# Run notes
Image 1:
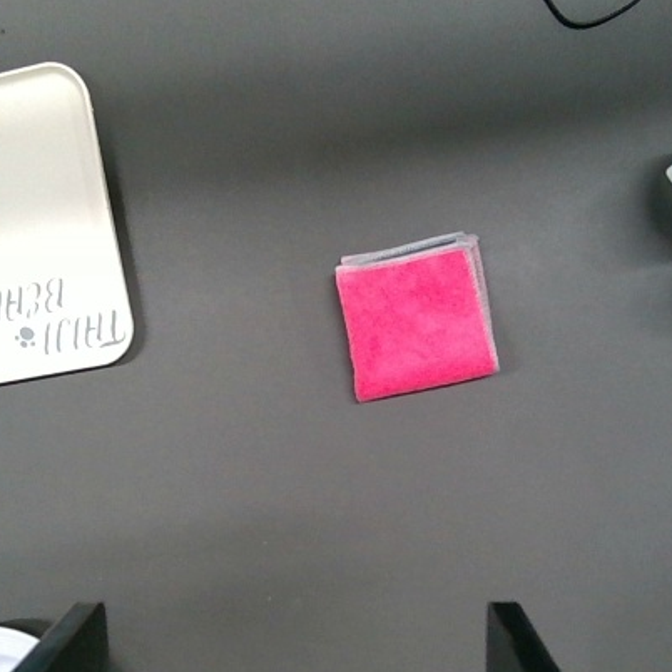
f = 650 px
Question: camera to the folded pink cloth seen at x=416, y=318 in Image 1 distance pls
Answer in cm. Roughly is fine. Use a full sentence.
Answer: Judging by eye, the folded pink cloth seen at x=416, y=318 in Image 1 is 54 centimeters from the camera.

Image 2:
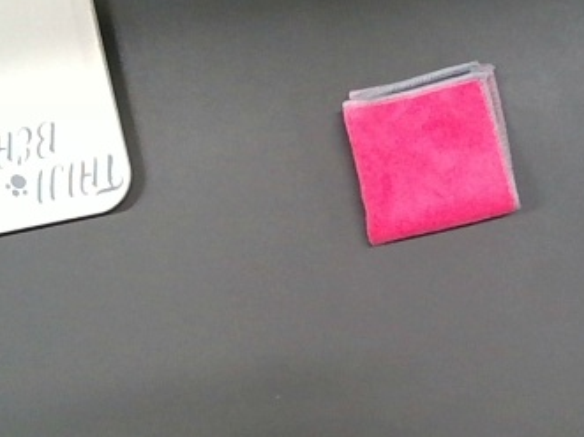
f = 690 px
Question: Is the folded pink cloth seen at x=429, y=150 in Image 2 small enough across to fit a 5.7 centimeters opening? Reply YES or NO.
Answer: NO

